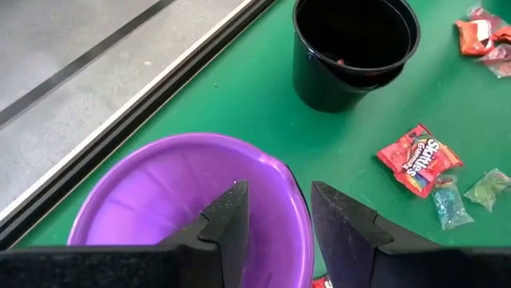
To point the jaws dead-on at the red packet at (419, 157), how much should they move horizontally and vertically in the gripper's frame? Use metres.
Right 0.202 metres, then down 0.073 metres
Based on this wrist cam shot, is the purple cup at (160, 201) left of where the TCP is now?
Yes
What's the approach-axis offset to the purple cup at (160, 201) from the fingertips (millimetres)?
124 millimetres
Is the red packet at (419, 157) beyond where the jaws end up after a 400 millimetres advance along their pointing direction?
No
